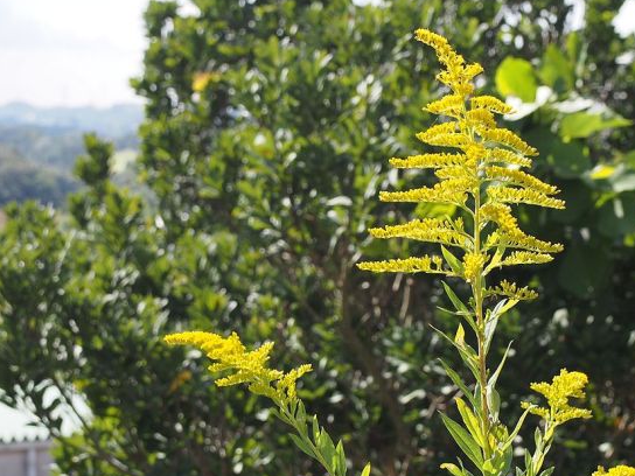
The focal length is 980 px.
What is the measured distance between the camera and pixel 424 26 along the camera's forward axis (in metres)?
4.40

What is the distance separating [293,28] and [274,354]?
2.21 meters

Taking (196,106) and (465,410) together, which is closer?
(465,410)

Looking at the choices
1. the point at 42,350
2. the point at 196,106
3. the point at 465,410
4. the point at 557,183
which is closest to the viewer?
the point at 465,410

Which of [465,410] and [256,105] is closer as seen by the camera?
[465,410]

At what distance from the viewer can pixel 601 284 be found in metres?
3.49

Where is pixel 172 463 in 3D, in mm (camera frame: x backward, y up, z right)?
(-3814, -877, -564)

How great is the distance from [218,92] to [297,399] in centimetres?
521

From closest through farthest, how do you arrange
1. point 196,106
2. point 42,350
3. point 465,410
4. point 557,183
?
point 465,410 < point 557,183 < point 42,350 < point 196,106

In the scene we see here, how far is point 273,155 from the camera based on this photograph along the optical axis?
12.7ft

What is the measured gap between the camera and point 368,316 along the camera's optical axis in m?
4.10

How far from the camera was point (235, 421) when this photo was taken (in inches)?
157

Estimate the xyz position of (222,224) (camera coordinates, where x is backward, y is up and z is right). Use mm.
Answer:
(-4927, 68, -478)

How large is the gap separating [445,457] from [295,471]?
62 cm

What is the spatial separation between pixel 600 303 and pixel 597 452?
0.63 metres

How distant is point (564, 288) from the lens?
11.9 feet

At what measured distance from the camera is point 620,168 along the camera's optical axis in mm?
3376

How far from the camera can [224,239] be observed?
457 cm

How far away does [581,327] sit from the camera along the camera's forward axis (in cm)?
386

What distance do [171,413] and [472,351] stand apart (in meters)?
2.72

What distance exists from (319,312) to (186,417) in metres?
0.73

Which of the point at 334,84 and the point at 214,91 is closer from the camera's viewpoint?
the point at 334,84

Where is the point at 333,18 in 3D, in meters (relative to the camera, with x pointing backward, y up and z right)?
(-4.81, 1.08, 0.08)
